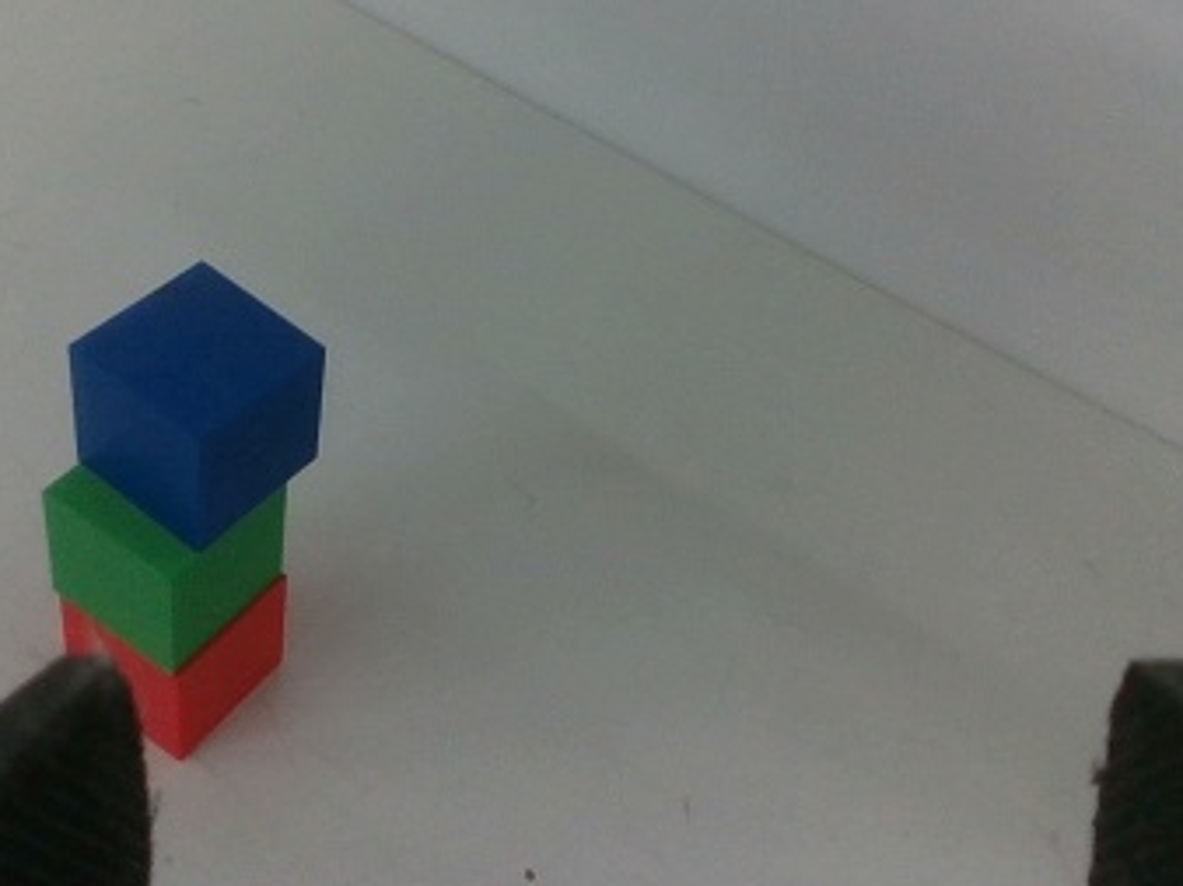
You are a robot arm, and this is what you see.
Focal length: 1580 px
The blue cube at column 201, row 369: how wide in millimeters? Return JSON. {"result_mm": 70}
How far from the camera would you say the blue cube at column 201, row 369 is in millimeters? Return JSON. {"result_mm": 441}
